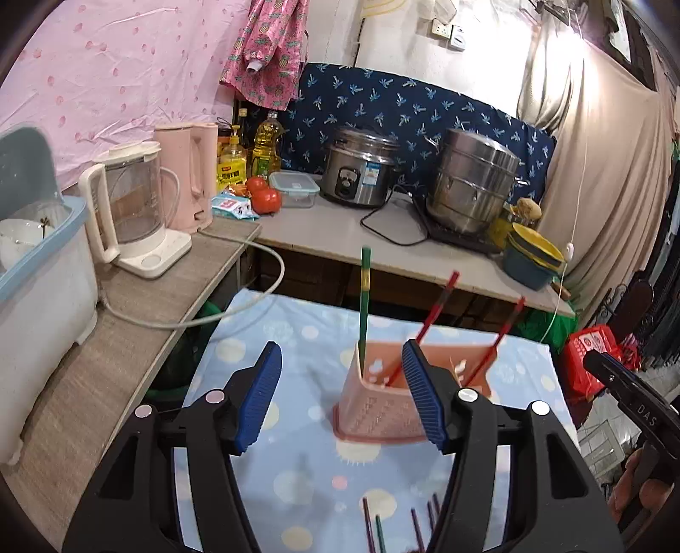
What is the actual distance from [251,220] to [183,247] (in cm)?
21.2

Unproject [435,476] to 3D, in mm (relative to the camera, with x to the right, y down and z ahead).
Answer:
(129, 272, 260)

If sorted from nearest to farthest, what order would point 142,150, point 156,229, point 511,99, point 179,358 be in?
point 142,150
point 156,229
point 179,358
point 511,99

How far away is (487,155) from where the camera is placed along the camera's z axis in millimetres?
623

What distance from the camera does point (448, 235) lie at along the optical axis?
2.552 ft

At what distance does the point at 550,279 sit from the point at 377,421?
0.775 metres

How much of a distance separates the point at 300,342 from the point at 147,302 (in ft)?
0.878

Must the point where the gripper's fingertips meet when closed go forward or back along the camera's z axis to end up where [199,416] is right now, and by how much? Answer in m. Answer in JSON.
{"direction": "back", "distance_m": 0.068}

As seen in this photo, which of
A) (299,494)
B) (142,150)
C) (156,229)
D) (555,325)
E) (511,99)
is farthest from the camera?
(511,99)

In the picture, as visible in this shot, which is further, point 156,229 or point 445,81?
point 445,81

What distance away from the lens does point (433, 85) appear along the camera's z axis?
80.2 centimetres

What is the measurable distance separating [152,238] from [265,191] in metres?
0.373

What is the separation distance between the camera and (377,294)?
0.791 m

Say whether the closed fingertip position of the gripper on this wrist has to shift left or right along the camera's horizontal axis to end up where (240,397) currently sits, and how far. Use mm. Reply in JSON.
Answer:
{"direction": "left", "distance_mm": 33}

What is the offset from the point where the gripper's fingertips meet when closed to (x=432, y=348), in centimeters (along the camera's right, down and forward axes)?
(10.6, 4.8, 15.1)

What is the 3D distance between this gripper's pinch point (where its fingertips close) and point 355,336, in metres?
0.337

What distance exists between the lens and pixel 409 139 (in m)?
0.960

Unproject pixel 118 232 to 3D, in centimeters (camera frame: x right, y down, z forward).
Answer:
(-39.1, -7.7, 33.3)

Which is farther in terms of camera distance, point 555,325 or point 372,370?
point 555,325

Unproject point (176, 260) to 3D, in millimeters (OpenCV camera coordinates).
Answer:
(-311, -29, 427)

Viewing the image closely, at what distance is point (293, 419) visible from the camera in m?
0.312

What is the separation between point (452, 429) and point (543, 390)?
55.8cm

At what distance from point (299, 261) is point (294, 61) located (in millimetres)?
762

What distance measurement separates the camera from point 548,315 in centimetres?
77.1

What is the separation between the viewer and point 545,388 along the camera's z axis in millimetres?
400

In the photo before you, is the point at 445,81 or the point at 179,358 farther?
the point at 445,81

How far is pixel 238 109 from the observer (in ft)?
2.746
